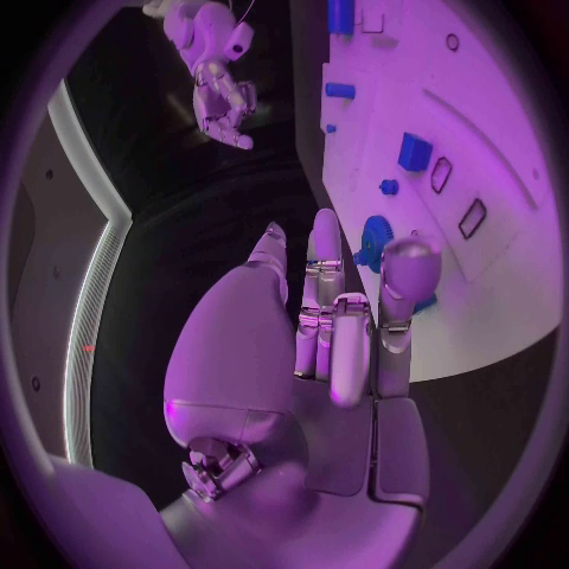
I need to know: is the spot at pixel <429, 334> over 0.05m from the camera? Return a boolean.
True
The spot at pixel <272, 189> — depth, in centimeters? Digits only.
82.6
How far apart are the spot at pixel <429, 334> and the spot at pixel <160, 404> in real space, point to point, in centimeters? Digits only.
80.7
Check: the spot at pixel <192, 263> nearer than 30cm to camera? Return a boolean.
False
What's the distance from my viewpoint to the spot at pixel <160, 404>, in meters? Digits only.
0.458
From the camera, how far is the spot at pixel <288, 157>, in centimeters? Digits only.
94.8
